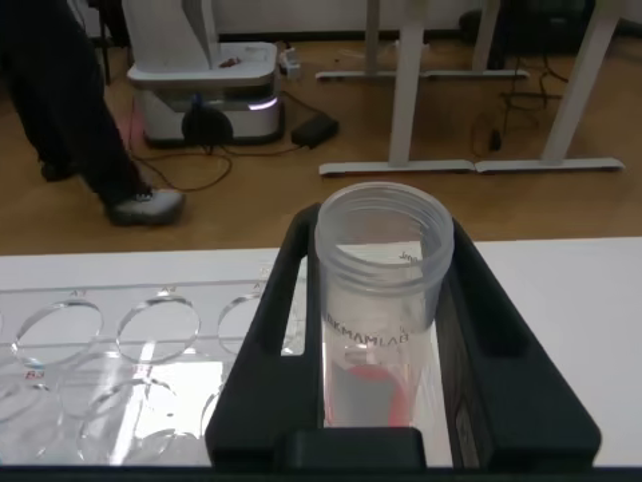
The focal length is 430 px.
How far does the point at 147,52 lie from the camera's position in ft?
5.374

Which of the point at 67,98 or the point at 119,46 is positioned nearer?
the point at 67,98

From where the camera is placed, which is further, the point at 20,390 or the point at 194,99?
the point at 194,99

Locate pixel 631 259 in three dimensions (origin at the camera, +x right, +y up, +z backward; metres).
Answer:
(0.203, -0.012, -0.272)

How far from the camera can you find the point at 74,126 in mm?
1269

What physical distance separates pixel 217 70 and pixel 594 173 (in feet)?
4.982

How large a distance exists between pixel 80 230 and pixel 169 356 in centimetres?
141.8

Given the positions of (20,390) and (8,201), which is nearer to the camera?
(20,390)

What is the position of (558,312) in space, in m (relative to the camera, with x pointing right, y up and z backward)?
(0.137, -0.041, -0.242)

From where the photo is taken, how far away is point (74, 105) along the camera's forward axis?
1.242 m

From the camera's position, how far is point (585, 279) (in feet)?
0.853

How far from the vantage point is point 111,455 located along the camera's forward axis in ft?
0.587

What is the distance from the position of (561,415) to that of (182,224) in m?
1.459

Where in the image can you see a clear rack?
[78, 335]

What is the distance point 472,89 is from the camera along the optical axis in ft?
7.355

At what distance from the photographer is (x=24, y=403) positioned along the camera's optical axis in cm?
17.8

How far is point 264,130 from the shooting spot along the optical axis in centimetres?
178.8

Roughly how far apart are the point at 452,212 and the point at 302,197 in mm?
522
